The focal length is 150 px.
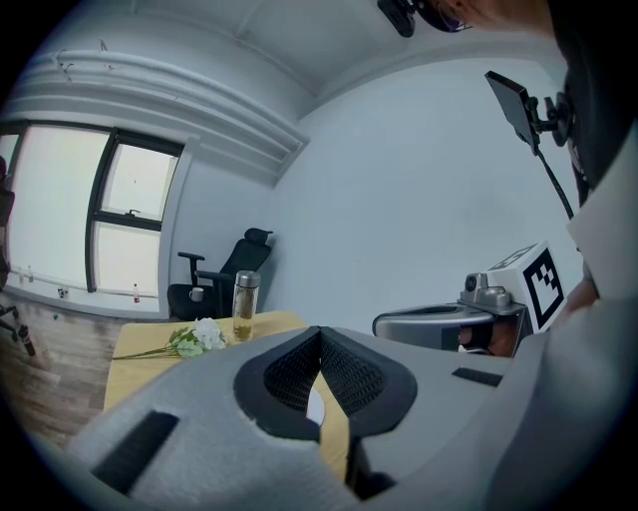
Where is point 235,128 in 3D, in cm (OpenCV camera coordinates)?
(-85.1, -127.4, 114.4)

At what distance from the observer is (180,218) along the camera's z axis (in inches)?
43.15

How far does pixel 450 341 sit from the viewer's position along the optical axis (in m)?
0.09

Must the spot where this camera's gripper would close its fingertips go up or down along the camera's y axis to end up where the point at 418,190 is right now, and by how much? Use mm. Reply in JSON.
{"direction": "up", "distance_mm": 362}

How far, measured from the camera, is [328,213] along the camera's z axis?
3.342 ft

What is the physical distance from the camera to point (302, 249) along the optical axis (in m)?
1.17

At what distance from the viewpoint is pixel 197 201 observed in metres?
1.17

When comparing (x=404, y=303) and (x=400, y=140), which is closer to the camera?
(x=404, y=303)

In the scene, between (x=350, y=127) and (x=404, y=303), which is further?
(x=350, y=127)

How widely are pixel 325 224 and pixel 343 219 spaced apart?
0.15 metres

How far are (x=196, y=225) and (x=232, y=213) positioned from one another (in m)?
0.38

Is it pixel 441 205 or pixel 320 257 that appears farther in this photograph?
pixel 320 257

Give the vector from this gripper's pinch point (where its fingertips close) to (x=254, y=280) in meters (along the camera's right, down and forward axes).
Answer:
(-0.182, 0.019, 0.271)

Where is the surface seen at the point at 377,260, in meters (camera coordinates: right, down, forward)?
(0.295, 0.037, 0.744)

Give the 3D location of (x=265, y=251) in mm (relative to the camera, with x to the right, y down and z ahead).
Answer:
(-478, -25, 1286)

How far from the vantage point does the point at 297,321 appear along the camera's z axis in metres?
0.57

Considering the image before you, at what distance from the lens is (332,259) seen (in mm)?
951

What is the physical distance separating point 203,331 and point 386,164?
1.05 m

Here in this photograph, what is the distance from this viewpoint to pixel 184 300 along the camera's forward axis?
2.803ft

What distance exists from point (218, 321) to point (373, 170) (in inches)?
41.35

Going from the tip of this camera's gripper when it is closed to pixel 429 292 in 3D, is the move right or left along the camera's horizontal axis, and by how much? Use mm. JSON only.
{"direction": "right", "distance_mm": 464}

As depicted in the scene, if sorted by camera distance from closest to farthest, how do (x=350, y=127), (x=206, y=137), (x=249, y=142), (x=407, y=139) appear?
(x=407, y=139), (x=350, y=127), (x=206, y=137), (x=249, y=142)

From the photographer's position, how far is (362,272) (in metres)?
0.80

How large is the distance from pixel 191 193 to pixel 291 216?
100.4 cm

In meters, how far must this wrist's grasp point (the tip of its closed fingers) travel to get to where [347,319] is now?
0.80

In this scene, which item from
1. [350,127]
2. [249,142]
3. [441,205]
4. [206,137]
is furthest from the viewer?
[249,142]

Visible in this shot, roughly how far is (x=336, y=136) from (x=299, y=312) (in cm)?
145.0
